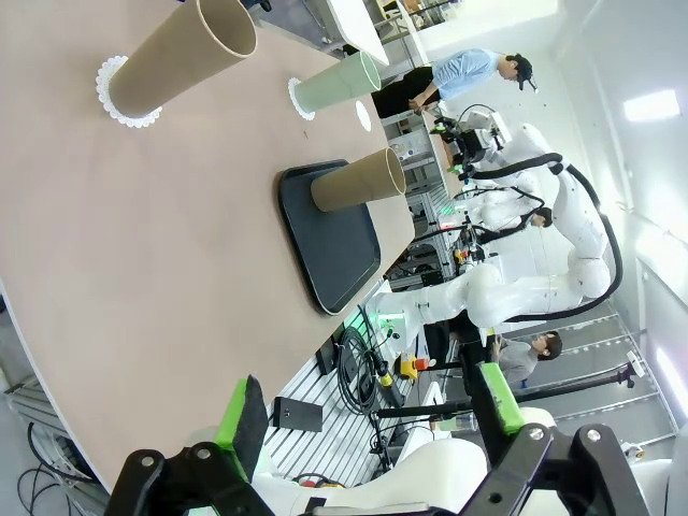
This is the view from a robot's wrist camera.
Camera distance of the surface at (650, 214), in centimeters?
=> 283.8 centimeters
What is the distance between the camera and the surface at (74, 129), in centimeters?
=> 29.9 centimeters
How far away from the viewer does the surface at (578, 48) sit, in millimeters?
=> 3107 millimeters
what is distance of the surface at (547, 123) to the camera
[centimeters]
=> 441.6 centimeters
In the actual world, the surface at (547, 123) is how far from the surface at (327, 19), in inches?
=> 170.0 inches
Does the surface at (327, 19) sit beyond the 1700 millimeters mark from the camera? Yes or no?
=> No
